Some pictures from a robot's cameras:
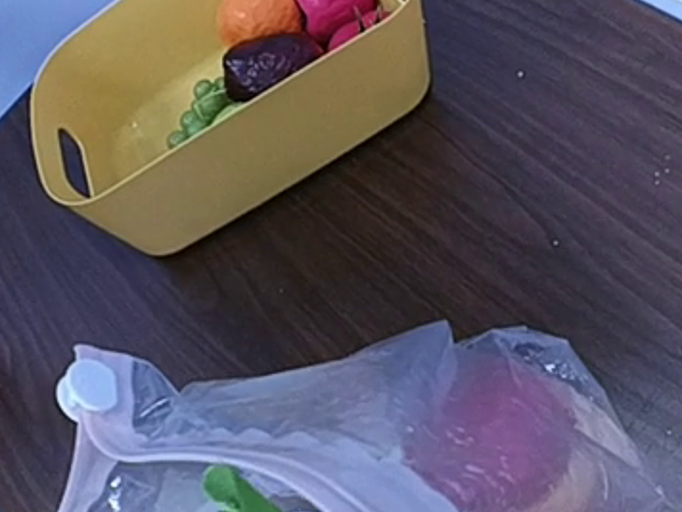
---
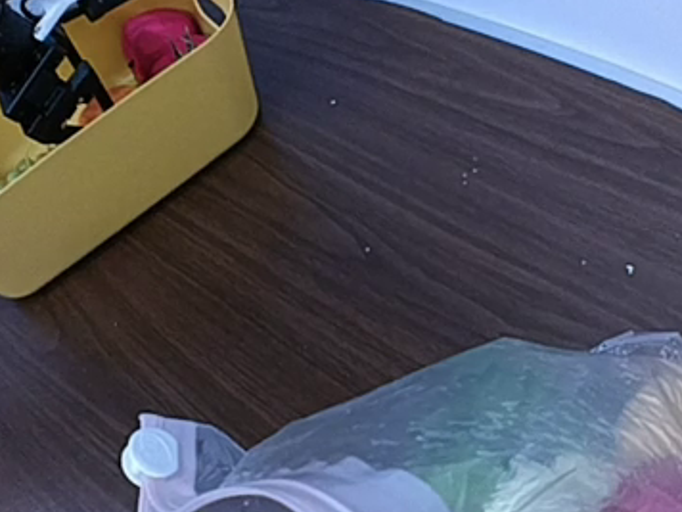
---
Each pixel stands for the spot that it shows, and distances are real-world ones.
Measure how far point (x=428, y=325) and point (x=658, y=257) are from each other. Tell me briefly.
Best guess: 0.164m.
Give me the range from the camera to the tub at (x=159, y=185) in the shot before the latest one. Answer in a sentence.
I'd estimate 0.431m.
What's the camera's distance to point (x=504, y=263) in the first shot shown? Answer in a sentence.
That's 0.431m.
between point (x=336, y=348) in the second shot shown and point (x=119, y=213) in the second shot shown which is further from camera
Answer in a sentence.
Point (x=119, y=213) in the second shot shown is farther.
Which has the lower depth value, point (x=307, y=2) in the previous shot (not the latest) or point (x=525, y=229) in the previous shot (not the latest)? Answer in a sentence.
Point (x=525, y=229) in the previous shot (not the latest) is nearer the lens.
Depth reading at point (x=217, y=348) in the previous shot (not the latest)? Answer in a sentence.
Its depth is about 0.473m.
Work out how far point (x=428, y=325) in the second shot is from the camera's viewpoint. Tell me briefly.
Close to 0.417m.
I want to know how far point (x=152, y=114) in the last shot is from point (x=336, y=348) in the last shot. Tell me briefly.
Roughly 0.210m in a straight line.
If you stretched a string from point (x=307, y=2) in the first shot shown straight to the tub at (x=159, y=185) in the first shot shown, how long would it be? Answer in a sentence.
I'd say 0.208m.
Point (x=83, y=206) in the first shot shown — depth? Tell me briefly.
0.426m from the camera.
